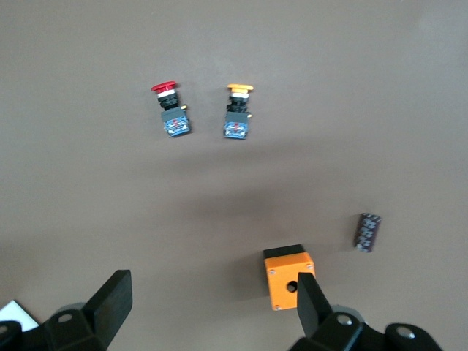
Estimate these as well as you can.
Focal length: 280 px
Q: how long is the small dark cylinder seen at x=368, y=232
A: 6.6 centimetres.
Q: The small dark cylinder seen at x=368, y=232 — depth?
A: 47.5 centimetres, roughly.
